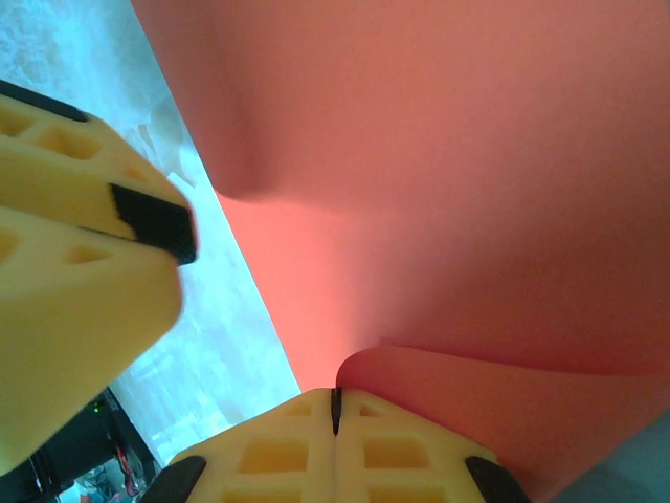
(1) distance the surface at (415, 433) and the orange sheet at (440, 157)
Solution: It's about 0.046 meters.
(2) Quick one: depth of the surface at (112, 195)?
Solution: Maybe 0.081 meters.
(3) Which lies at the greater depth: the surface at (130, 264) or the surface at (28, 92)?
Solution: The surface at (28, 92) is deeper.
(4) depth from camera for the orange sheet at (440, 157)
Solution: Somewhere near 0.064 meters.
(5) In terms of distance from the camera, does the surface at (415, 433) exceed the surface at (149, 44)?
Solution: No
(6) Tell me the distance from the viewpoint to the surface at (295, 39).
Solution: Roughly 0.079 meters from the viewpoint.
(7) Distance from the surface at (28, 92) to the surface at (397, 421)?
Solution: 0.106 meters or so.
(8) Tell me how far into the scene the surface at (397, 421) sits, measured from the camera.
Solution: Around 0.074 meters.
